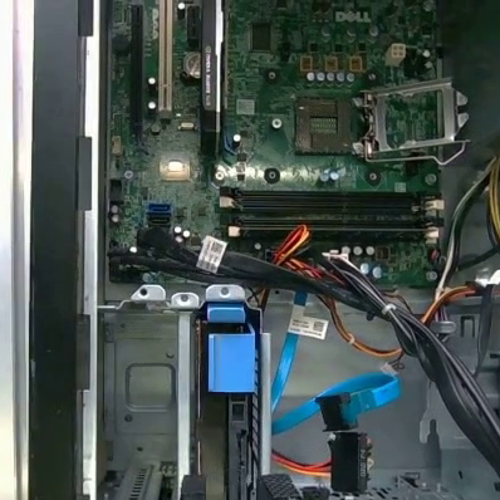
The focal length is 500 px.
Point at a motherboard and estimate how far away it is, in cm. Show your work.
Pixel: (253, 126)
Edges: (109, 138), (422, 144)
Size in pixels = sqrt((422 - 109)^2 + (144 - 138)^2) = 313 px
Real size ≈ 22.4 cm
Distance from the camera = focal length * real size / size in pixels = 500 * 22.4 / 313 = 35.8 cm
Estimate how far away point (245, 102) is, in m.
0.369
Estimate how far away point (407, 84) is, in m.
0.352
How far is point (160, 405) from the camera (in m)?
0.376
